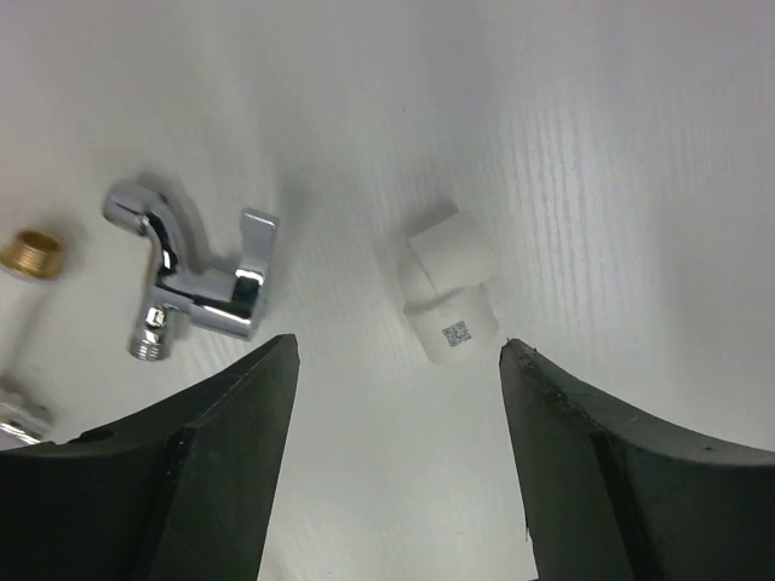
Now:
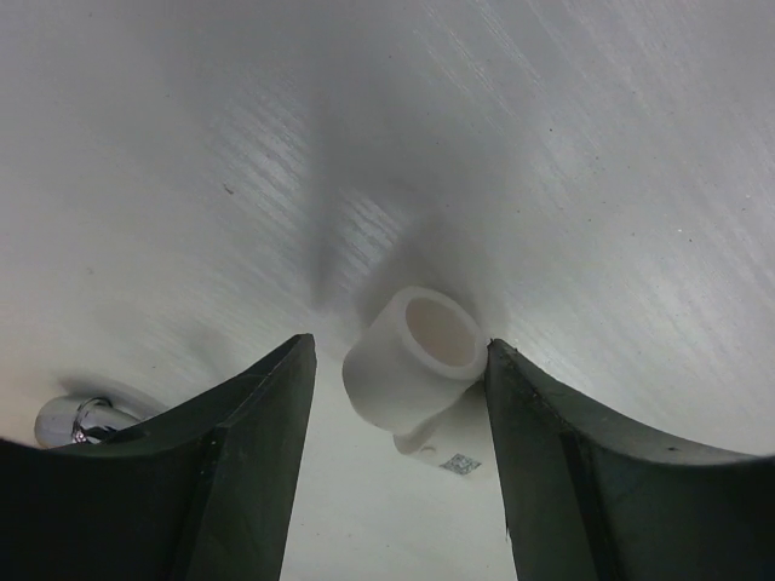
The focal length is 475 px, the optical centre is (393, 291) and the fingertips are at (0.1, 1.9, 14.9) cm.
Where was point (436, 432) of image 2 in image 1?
[457, 297]
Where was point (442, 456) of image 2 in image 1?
[450, 320]
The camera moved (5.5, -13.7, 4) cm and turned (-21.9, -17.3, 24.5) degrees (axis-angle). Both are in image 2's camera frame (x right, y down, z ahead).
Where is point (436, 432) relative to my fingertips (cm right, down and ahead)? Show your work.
In image 1: (457, 297)
Lens distortion: small
Without the rotation = (457, 297) rotated by (21.9, 17.3, -24.5) degrees = (577, 35)
Disparity in y = 35 − 432 = -397 px
Pixels from centre = 35 − 291 = -256 px
Depth = (focal length × move down − pixels from centre × move ahead) ÷ disparity = (475 × (-13.7) − (-256) × 4) ÷ (-397) = (-6507.5 − (-1024)) ÷ (-397) = -5483.5 ÷ (-397) = 13.8 cm
Right of the camera = (x − centre x) × depth ÷ focal length = (436 − 393) × 13.8 ÷ 475 = 1.2 cm
Down from the camera = (y − centre y) × depth ÷ focal length = (432 − 291) × 13.8 ÷ 475 = 4.1 cm
Offset = (right, down, depth) − fingertips = (1.2, 4.1, 13.8) − (0.1, 1.9, 14.9) = (1.1, 2.2, -1.1) cm
Would closing now pinch that exact spot? yes
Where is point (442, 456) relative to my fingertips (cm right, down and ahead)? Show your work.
In image 1: (450, 320)
Lens distortion: small
Without the rotation = (450, 320) rotated by (21.9, 17.3, -24.5) degrees = (578, 66)
Disparity in y = 66 − 456 = -390 px
Pixels from centre = 66 − 291 = -225 px
Depth = (focal length × move down − pixels from centre × move ahead) ÷ disparity = (475 × (-13.7) − (-225) × 4) ÷ (-390) = (-6507.5 − (-900)) ÷ (-390) = -5607.5 ÷ (-390) = 14.4 cm
Right of the camera = (x − centre x) × depth ÷ focal length = (442 − 393) × 14.4 ÷ 475 = 1.5 cm
Down from the camera = (y − centre y) × depth ÷ focal length = (456 − 291) × 14.4 ÷ 475 = 5.0 cm
Offset = (right, down, depth) − fingertips = (1.5, 5.0, 14.4) − (0.1, 1.9, 14.9) = (1.4, 3.1, -0.5) cm
Would closing now pinch that exact spot? maybe
